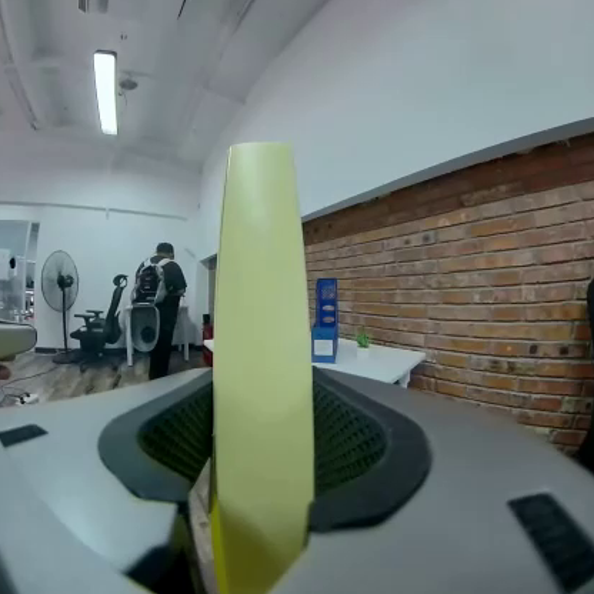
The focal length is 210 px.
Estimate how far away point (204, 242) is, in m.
3.010
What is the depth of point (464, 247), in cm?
62.9
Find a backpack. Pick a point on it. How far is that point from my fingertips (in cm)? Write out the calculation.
Where the fingertips would meet: pixel (254, 367), depth ≈ 10.7 cm
Backpack: pixel (149, 290), depth ≈ 197.5 cm
Forward = object depth - fingertip depth = 197.5 - 10.7 = 186.8 cm
Right of the fingertips ≈ -116.2 cm
Down from the fingertips ≈ 19.0 cm
Distance = sqrt(forward^2 + right^2 + down^2) = sqrt(186.8^2 + (-116.2)^2 + 19.0^2) = 220.8 cm
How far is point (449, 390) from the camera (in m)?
0.620
